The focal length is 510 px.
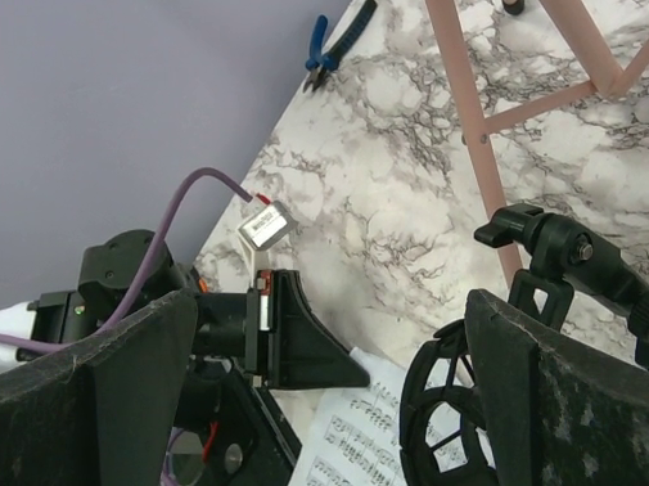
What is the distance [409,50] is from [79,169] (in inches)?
18.51

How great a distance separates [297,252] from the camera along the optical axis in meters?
0.603

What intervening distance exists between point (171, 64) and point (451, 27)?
0.550 meters

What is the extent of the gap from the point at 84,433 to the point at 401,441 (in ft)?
0.442

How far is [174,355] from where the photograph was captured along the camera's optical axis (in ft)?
0.438

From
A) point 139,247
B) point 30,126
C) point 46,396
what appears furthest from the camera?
point 30,126

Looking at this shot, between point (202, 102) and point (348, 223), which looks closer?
point (348, 223)

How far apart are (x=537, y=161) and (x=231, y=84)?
1.616 feet

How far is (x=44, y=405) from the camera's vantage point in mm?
79

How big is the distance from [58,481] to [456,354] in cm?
14.6

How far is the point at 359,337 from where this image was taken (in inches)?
18.98

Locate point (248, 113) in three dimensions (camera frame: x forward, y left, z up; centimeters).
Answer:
(77.7, 11.6, 19.8)

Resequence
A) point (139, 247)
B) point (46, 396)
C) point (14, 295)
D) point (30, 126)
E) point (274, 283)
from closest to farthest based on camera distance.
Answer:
point (46, 396) < point (139, 247) < point (274, 283) < point (30, 126) < point (14, 295)

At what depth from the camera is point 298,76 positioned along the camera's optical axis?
0.787 meters

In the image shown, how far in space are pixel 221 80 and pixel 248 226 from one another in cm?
38.9

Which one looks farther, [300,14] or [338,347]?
[300,14]

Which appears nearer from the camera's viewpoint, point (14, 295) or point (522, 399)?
point (522, 399)

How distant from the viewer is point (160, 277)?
38.5 centimetres

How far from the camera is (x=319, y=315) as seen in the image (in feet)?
1.754

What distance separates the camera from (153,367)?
120 millimetres

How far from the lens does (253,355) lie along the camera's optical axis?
1.379 ft

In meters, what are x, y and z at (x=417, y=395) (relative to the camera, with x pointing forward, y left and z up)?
(0.190, -0.035, -0.058)

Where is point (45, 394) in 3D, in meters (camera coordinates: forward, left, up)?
(0.080, 0.043, -0.024)
